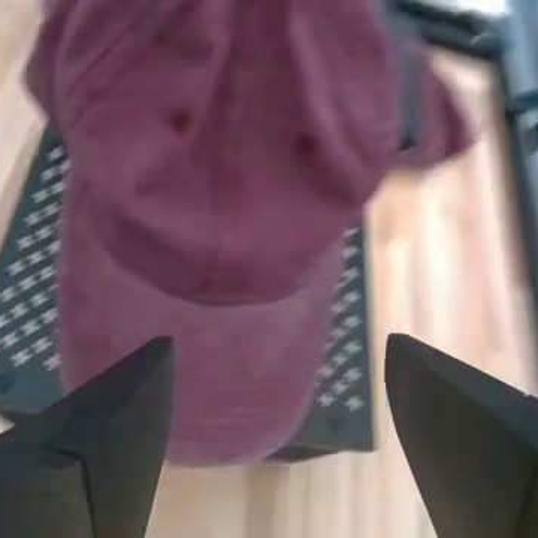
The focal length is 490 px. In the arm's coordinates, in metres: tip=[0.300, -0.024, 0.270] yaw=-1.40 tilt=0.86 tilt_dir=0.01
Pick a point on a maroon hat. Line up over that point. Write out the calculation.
Maroon hat: pixel (211, 165)
Spot straight below the gripper: (210, 441)
Offset right in the picture ≈ -0.012 m
Offset up in the picture ≈ 0.094 m
Picture right, in the arm's axes = (cos(yaw), sin(yaw)) = (cos(-1.40), sin(-1.40)) = (0.170, -0.985)
Picture up, in the arm's axes = (-sin(yaw), cos(yaw)) = (0.985, 0.170)
Move = offset right · picture right + offset up · picture up = -0.012 · (0.170, -0.985) + 0.094 · (0.985, 0.170) = (0.091, 0.028) m
New position = tip + move = (0.300, -0.024) + (0.091, 0.028) = (0.391, 0.004) m
Length of the move = √(0.091² + 0.028²) = 0.095 m
Lined up before the move (within 0.02 m)? 0.095 ≥ 0.02, so no
